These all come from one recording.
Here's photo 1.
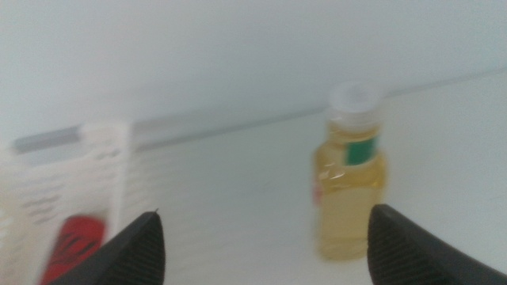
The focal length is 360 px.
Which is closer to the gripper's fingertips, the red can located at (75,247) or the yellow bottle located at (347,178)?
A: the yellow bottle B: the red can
A
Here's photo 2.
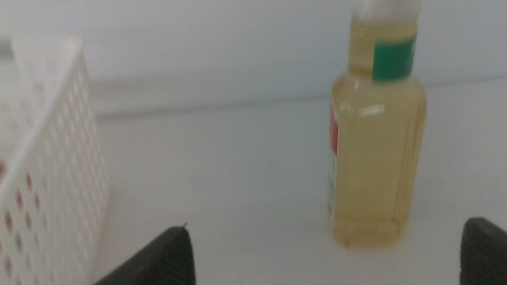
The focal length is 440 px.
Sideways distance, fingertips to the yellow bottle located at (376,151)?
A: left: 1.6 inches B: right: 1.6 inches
B
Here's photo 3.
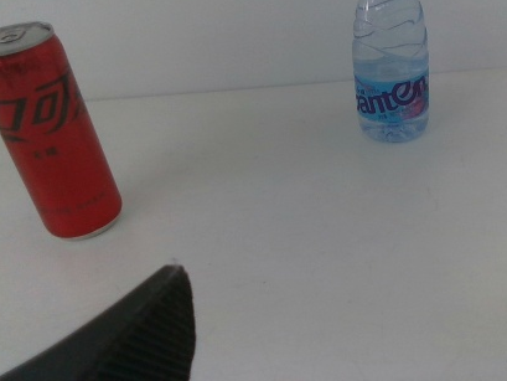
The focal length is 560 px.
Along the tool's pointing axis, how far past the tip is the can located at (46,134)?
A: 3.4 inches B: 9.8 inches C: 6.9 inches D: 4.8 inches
B
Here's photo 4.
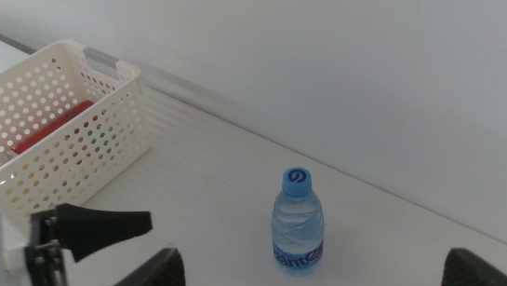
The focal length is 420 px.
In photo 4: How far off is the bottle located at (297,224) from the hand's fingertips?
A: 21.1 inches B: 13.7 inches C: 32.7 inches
B
